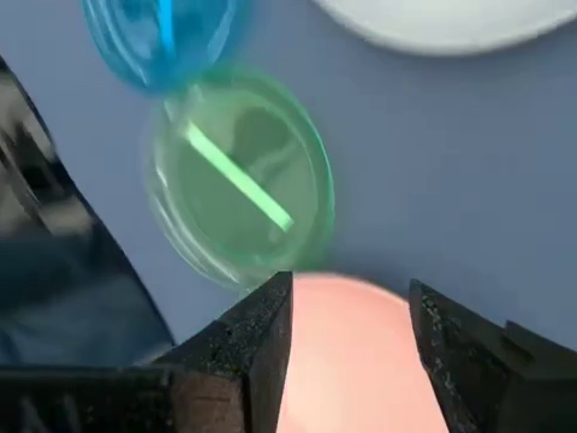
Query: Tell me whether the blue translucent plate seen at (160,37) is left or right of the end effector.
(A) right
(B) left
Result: B
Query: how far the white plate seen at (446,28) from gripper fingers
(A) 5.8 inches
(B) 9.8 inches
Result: A
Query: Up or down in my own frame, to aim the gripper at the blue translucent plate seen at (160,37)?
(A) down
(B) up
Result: B
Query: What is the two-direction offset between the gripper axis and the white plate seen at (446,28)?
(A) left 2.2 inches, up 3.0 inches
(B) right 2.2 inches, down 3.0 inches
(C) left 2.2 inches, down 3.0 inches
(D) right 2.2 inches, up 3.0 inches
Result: D
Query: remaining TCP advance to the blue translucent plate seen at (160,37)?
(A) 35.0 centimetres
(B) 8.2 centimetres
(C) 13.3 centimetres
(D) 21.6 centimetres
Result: D
